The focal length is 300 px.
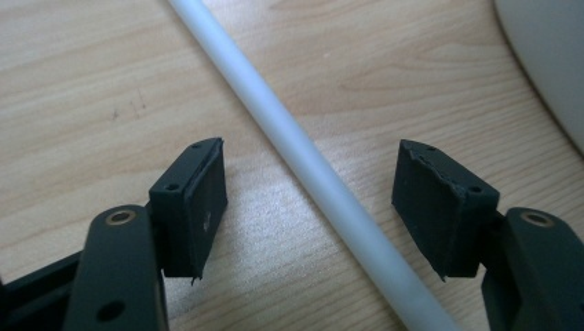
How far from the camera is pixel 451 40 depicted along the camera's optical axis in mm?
139

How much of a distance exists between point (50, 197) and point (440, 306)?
0.439 feet

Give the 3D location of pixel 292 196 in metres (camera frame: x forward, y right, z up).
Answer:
(0.106, 0.001, -0.011)

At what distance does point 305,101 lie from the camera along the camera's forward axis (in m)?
0.122

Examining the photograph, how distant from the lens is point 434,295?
0.095 meters

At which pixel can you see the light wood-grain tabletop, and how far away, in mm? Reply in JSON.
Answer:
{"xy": [83, 82], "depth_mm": 121}

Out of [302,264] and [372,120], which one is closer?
[302,264]

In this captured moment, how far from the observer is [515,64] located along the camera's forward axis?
135 mm

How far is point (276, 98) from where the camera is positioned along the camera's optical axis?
0.117 meters

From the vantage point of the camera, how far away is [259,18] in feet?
0.456

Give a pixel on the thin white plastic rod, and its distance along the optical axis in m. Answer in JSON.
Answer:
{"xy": [303, 157], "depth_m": 0.107}

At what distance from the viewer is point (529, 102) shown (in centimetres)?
12.7

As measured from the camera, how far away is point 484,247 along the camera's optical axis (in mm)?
69

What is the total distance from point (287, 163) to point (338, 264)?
0.039 metres

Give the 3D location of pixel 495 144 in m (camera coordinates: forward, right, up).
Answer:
(0.118, 0.082, 0.008)

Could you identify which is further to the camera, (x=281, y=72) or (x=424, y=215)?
(x=281, y=72)

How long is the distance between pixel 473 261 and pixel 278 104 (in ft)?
0.266

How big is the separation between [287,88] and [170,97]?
0.156 ft

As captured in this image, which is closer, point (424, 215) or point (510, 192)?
point (424, 215)
